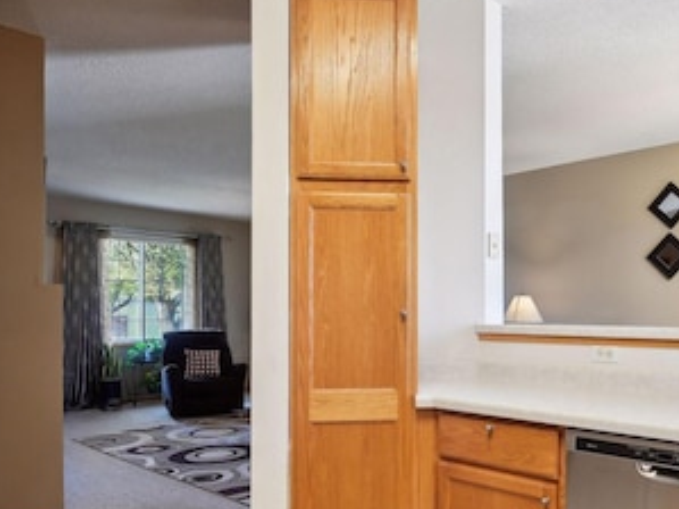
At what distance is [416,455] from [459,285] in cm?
90

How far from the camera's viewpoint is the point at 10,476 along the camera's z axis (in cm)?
332

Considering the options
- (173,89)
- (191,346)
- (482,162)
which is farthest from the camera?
(191,346)

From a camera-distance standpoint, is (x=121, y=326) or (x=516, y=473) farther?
(x=121, y=326)

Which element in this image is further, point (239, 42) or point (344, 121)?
point (239, 42)

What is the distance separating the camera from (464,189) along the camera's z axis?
2706 millimetres

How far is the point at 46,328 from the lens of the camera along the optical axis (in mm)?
3546

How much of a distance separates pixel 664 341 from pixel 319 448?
1295mm

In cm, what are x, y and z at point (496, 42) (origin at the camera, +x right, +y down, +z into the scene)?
(77, -99, 286)

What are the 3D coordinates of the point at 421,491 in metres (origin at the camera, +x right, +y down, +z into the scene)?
(0.30, 0.85, 2.00)

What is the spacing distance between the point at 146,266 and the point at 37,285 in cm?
536

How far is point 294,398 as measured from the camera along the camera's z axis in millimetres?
2070

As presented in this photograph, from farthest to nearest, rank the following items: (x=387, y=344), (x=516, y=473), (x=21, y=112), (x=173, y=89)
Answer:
1. (x=173, y=89)
2. (x=21, y=112)
3. (x=387, y=344)
4. (x=516, y=473)

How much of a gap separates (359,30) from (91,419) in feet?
20.3

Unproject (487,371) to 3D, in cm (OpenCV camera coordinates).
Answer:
(66, 52, 249)

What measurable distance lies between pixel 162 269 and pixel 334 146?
7211mm

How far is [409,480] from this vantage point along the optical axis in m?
2.01

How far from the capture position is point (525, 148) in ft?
17.8

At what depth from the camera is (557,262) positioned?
574 centimetres

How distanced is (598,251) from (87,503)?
4597mm

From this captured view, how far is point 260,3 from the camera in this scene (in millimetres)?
2188

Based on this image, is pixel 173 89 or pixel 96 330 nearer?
pixel 173 89

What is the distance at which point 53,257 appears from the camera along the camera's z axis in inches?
318
